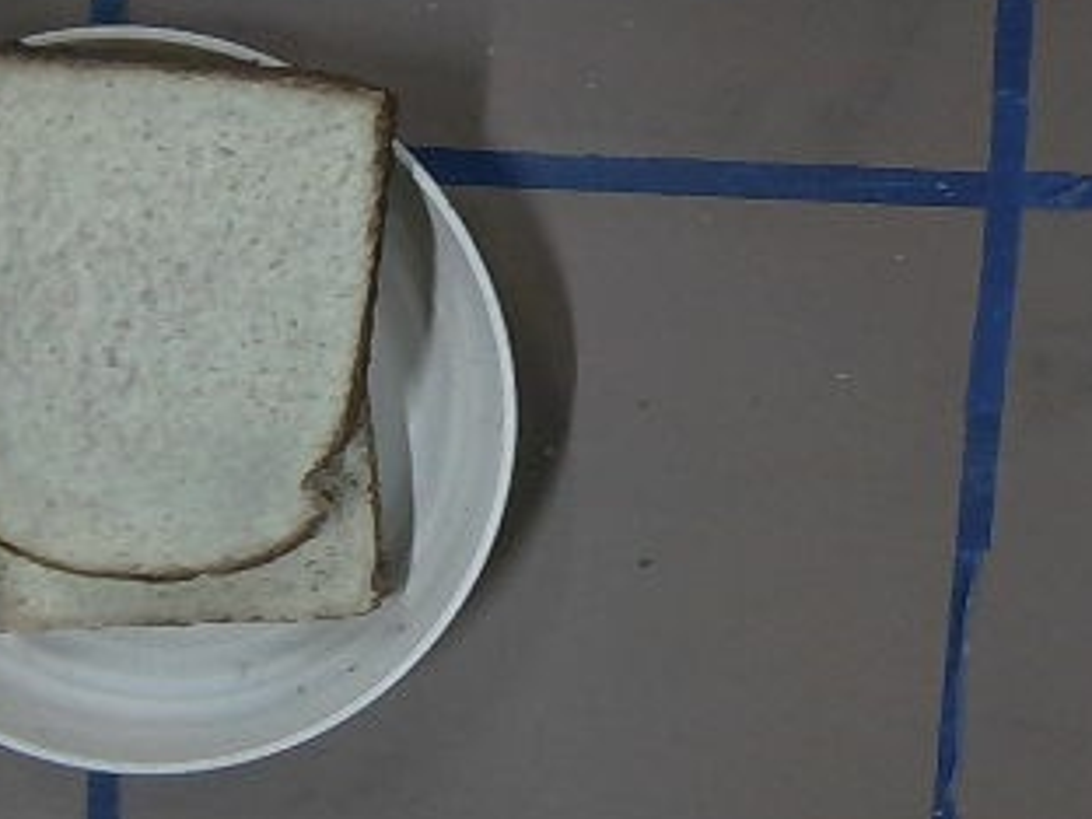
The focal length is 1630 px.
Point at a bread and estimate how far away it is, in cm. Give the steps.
Pixel: (166, 225)
Endpoints: (128, 577), (163, 56)
Size in the image = √((163 - 128)² + (577 - 56)²) = 522 px
True size ≈ 13.7 cm
Depth = focal length × true size / size in the image = 1630 × 13.7 / 522 = 42.8 cm
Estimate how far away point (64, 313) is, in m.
0.405
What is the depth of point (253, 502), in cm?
42.7
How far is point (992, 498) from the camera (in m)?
0.458
